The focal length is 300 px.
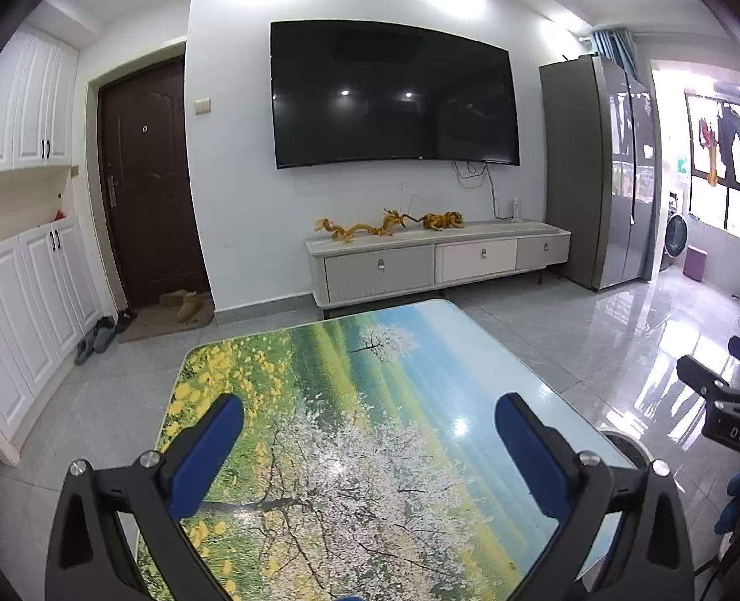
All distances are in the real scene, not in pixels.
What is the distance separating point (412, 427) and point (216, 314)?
1.577m

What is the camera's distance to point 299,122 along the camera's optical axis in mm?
1277

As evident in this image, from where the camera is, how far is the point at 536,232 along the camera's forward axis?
5.690 feet

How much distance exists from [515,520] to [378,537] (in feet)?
0.448

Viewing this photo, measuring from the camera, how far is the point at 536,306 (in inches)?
63.31

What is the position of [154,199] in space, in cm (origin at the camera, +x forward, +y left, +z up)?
(169.5, 158.5, 74.9)

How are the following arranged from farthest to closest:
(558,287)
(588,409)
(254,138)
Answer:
(558,287) > (254,138) > (588,409)

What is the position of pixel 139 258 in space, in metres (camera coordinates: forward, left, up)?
(1.804, 1.778, 0.336)

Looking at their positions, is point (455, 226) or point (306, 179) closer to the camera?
point (306, 179)

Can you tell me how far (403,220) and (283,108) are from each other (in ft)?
2.968

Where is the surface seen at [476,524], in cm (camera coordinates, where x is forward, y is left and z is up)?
(21.8, -10.4, -21.7)

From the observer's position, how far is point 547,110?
165.4cm

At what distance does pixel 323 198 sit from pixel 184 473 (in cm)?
160.1

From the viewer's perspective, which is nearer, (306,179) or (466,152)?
(306,179)

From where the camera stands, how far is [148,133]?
148.8 cm

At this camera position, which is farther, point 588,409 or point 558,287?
point 558,287

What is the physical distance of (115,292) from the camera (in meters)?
1.699

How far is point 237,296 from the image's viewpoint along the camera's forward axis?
160.7cm

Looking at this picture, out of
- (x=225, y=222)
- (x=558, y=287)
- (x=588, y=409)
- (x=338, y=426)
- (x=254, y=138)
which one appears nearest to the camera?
(x=338, y=426)

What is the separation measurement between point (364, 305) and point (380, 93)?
1183 millimetres

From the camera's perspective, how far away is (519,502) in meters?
0.230

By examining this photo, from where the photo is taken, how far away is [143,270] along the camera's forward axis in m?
1.848

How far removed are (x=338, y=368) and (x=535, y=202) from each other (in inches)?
86.11
